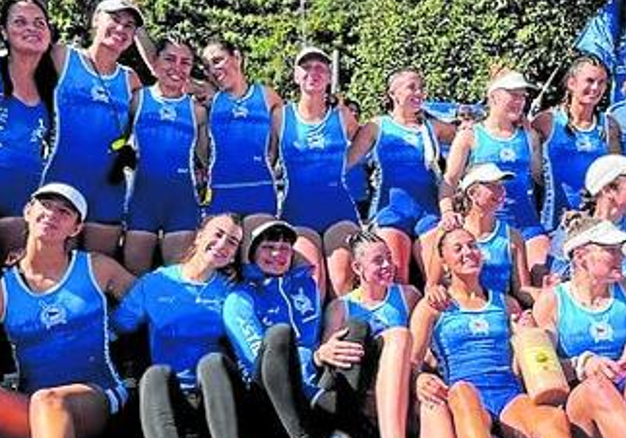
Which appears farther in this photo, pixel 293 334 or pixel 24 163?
pixel 24 163

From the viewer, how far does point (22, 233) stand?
4.73 meters

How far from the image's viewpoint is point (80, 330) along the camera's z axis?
12.9 feet

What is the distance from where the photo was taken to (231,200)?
5.48m

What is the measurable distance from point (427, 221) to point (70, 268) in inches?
94.3

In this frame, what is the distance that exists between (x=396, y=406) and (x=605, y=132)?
9.25 ft

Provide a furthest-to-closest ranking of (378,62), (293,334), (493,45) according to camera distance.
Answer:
(378,62), (493,45), (293,334)

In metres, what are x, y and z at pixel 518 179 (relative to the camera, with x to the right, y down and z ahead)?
(1.37, -0.26, 5.36)

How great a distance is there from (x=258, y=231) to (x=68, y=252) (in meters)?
0.91

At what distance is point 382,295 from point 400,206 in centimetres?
133

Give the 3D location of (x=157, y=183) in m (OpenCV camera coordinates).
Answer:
(-0.95, -0.22, 5.21)

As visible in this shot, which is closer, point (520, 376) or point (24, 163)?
point (520, 376)

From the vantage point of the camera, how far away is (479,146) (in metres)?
5.46

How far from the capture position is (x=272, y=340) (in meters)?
3.87

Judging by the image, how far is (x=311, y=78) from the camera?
17.9 feet

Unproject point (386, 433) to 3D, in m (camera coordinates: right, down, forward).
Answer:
(0.34, 0.98, 3.75)

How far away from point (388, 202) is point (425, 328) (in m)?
1.68

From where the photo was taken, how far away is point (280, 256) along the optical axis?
4.14 meters

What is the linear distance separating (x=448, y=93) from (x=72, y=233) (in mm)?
19540

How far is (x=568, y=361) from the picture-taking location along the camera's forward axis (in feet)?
12.8

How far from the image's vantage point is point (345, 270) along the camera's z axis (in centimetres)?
497

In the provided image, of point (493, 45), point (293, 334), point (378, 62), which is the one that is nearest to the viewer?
point (293, 334)

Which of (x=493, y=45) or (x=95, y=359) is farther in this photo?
(x=493, y=45)
